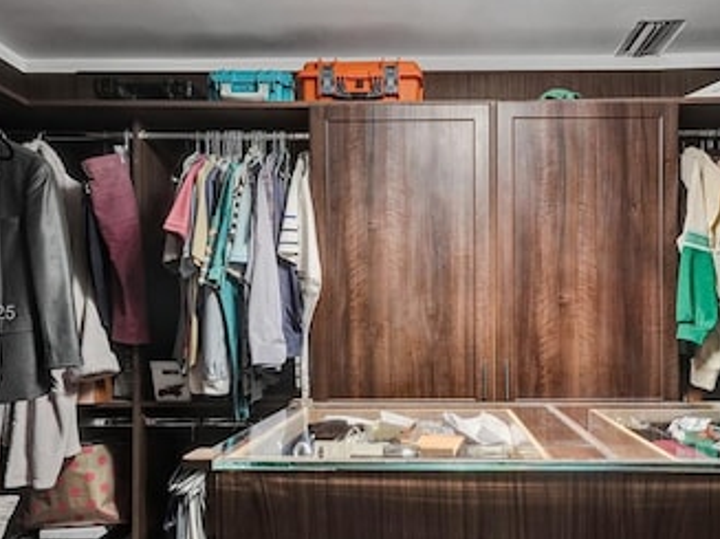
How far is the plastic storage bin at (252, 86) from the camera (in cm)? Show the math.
Edges: (209, 86), (296, 86)
True span ≈ 32.0 cm
Apparent span = 296 − 209 = 87 px
Focal length ≈ 650 px
Depth = focal length × true span / apparent span = 650 × 32.0 / 87 = 239.1 cm
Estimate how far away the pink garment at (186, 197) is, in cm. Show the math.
Edges: (197, 154), (178, 237)
True span ≈ 28.9 cm
Apparent span = √((197 − 178)² + (237 − 154)²) = 85 px
Depth = focal length × true span / apparent span = 650 × 28.9 / 85 = 221.0 cm
